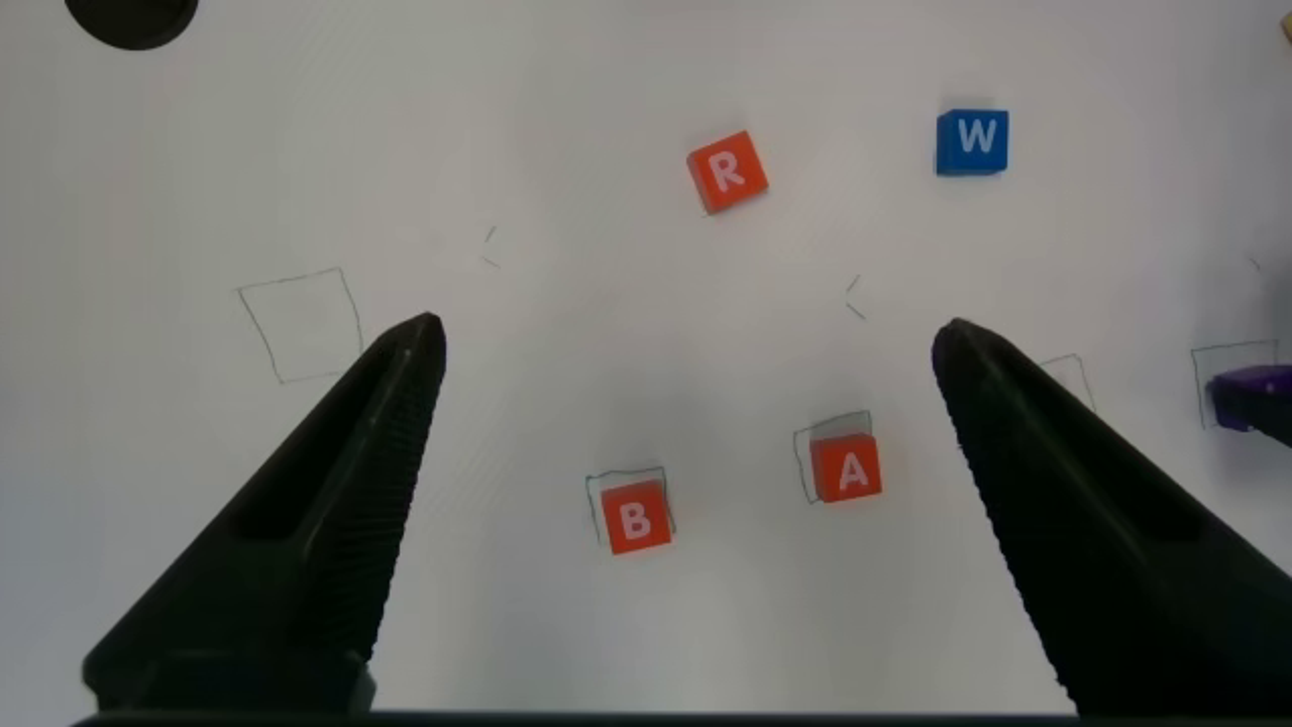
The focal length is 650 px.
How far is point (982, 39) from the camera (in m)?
0.333
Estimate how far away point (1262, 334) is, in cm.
35.9
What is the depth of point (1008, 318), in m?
0.345
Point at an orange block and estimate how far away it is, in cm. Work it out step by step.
Pixel: (844, 455)
Endpoints: (813, 473), (877, 463)
Span in the image = √((877 - 813)² + (473 - 463)²) = 65 px
Physical span ≈ 3.3 cm
Distance from the camera = focal length × physical span / span in the image = 650 × 3.3 / 65 = 33.0 cm
